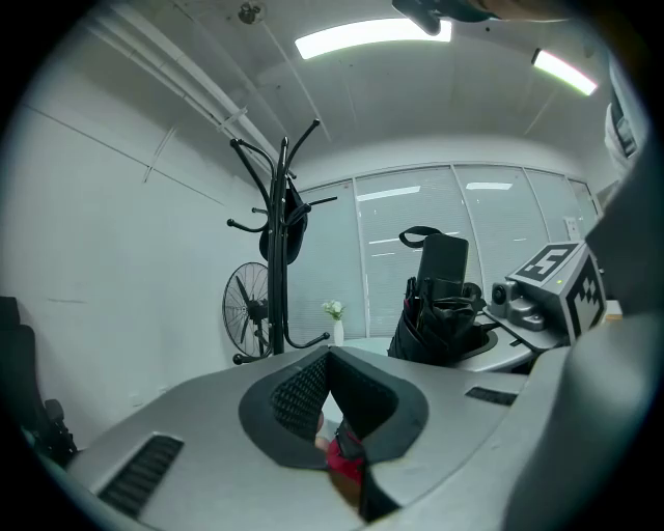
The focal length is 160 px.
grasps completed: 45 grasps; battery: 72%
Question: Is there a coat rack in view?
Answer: Yes, a black one.

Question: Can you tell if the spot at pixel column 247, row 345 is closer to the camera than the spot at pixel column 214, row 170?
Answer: yes

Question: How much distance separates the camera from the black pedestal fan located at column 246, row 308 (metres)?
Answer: 1.23m

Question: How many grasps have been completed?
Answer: 45 grasps have been completed.

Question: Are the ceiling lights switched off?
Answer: No, the ceiling lights are on.

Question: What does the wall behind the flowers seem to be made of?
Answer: It seems to be made of glass panels in thin frames.

